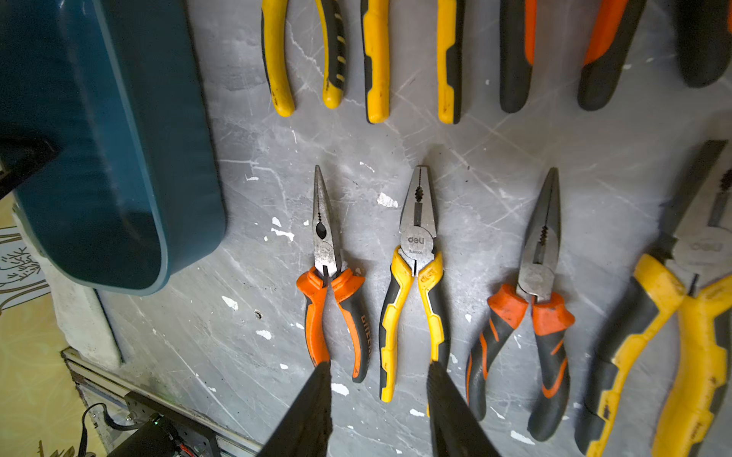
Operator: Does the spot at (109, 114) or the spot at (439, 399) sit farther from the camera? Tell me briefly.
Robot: The spot at (109, 114) is the farther one.
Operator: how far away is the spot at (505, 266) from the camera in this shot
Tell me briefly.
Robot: Roughly 16.2 centimeters.
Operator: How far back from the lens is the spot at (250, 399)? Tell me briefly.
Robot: Maybe 30.9 centimeters.
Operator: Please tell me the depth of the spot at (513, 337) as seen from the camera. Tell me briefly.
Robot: It's about 17.3 centimeters away.
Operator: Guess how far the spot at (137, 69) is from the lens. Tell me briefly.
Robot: I'd estimate 15.9 centimeters.
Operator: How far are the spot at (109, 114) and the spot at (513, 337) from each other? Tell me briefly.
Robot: approx 40.7 centimeters
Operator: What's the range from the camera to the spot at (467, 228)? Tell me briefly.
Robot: I'd estimate 16.5 centimeters.
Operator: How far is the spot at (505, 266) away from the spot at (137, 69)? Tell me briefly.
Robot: Around 25.6 centimeters, point to point.
